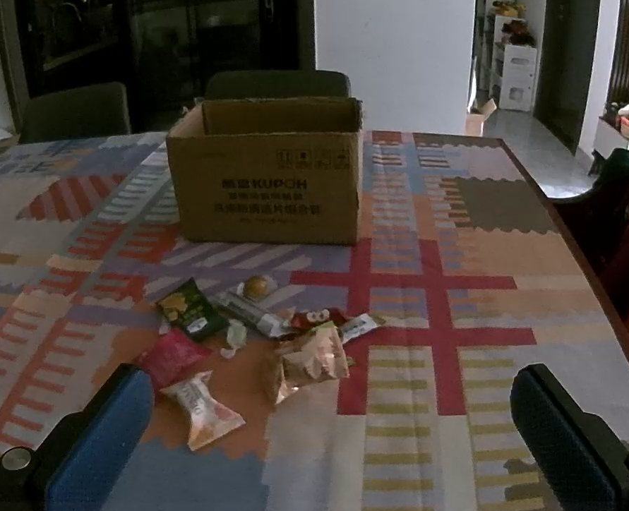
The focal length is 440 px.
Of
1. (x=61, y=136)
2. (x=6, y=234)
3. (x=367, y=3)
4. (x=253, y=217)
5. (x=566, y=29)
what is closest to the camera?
(x=253, y=217)

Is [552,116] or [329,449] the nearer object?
[329,449]

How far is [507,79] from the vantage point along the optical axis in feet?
10.675

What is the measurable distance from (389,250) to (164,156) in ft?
1.731

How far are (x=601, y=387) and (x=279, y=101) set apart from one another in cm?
53.1

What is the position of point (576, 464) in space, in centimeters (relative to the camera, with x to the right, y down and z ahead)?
(5.2, 4.3, 6.9)

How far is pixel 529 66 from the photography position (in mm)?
3125

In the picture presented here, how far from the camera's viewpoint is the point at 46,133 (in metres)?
1.032

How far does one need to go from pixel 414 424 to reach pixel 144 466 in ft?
0.740

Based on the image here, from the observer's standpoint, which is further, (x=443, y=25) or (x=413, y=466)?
(x=443, y=25)

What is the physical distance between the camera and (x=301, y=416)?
35.0cm

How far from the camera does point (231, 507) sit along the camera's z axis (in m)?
0.282

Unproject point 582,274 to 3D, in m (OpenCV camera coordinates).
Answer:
(0.336, 0.028, 0.473)

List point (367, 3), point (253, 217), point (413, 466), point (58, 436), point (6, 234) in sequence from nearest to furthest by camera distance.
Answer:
point (58, 436)
point (413, 466)
point (253, 217)
point (6, 234)
point (367, 3)

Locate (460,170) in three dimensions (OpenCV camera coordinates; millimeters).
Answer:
(257, -149, 726)

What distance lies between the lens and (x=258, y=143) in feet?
1.548

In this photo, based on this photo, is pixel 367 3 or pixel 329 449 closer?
pixel 329 449

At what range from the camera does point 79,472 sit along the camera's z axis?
69 mm

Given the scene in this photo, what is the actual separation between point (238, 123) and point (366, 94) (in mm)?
1116

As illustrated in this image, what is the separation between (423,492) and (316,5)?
1554 millimetres

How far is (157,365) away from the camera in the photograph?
14.44 inches

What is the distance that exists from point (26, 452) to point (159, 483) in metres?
0.278

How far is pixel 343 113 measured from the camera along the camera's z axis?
0.582m
